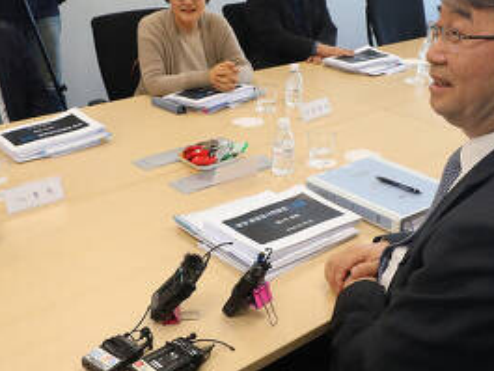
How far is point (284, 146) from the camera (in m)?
2.004
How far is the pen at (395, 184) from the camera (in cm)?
179.2
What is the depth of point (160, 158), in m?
2.146
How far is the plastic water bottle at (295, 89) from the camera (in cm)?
274.9
